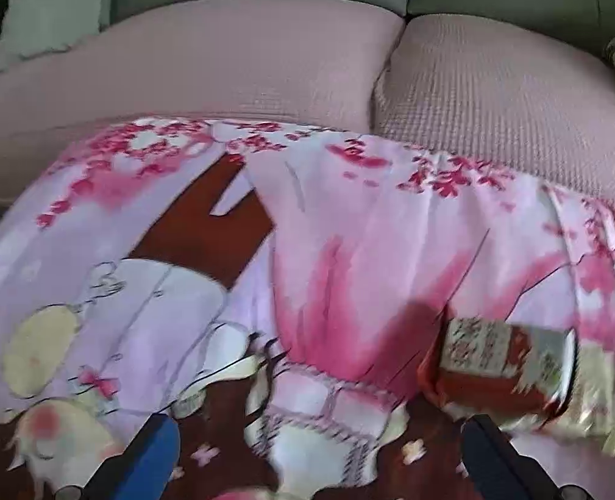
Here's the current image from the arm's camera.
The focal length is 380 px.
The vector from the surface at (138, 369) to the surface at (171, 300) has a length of 43mm.
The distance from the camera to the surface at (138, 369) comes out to 173mm.
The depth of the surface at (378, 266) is 215mm.
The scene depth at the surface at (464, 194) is 255mm.
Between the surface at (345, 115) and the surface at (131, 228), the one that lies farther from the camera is the surface at (345, 115).
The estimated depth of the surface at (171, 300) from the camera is 198mm.
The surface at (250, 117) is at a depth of 360mm.
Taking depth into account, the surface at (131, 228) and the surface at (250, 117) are 181mm apart.
